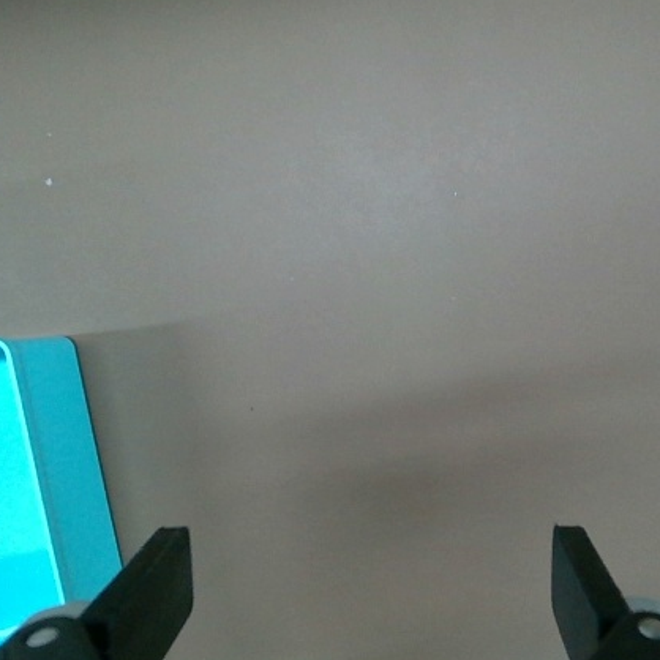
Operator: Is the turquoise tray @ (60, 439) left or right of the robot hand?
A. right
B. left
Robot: B
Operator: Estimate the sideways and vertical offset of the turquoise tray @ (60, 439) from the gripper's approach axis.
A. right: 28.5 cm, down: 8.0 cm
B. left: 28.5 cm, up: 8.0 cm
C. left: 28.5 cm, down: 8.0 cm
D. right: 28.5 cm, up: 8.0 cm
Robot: C
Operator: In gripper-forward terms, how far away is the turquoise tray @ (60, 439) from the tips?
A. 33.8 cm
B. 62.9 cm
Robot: A
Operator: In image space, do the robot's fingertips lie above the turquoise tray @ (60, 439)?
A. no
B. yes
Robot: A
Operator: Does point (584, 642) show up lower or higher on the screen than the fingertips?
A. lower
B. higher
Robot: A
